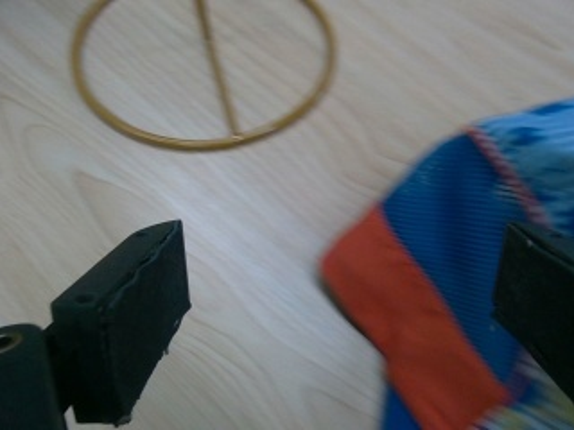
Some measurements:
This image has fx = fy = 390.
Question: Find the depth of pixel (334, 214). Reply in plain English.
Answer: I'd say 0.196 m.

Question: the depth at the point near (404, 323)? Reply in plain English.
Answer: 0.158 m or so.

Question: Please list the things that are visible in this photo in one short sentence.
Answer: The photo shows a gold-coloured ring with a bar across it, a blue and orange-red cloth item, and dark gripper parts above a pale wood-grain surface.

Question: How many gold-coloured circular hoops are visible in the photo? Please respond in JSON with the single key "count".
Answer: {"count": 1}

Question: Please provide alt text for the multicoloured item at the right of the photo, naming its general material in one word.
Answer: Fabric

